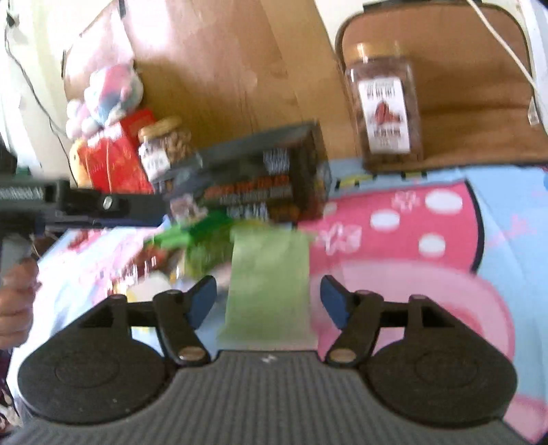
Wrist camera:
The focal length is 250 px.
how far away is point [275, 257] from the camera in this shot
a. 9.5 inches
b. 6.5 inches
b
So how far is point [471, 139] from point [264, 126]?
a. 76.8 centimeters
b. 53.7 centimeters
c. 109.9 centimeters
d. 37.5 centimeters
d
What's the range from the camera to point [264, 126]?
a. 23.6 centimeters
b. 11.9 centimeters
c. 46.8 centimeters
c
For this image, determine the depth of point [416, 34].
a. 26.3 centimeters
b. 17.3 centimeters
a
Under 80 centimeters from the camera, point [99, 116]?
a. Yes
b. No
a
